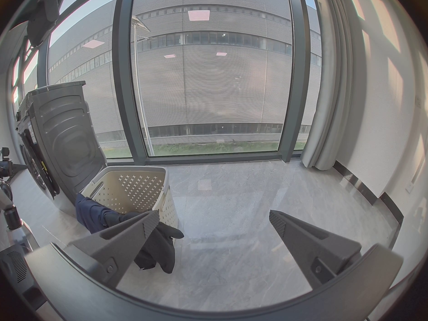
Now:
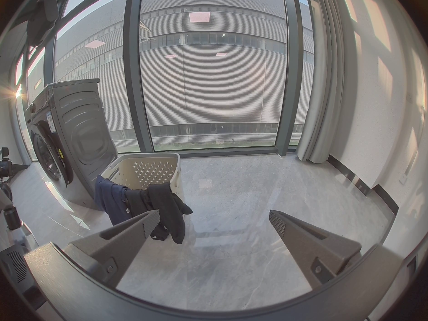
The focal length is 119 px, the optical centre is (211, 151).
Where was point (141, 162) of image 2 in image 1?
[127, 175]
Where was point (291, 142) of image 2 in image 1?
[296, 147]
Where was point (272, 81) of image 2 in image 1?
[273, 81]
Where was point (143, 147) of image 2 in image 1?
[134, 153]
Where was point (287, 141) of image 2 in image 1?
[292, 145]
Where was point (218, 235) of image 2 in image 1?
[214, 258]
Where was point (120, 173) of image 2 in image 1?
[104, 188]
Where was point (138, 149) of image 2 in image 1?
[130, 154]
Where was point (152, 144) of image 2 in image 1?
[146, 149]
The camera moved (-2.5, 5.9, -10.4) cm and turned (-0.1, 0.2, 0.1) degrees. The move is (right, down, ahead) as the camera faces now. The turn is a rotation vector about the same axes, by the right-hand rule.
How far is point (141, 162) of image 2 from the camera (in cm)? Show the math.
Same point in image 1: (127, 175)
Lens distortion: too large to triangulate
Depth by eye: about 61.4 cm
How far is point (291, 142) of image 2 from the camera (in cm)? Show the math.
Same point in image 1: (296, 147)
Lens distortion: too large to triangulate
Depth by eye: about 126.8 cm
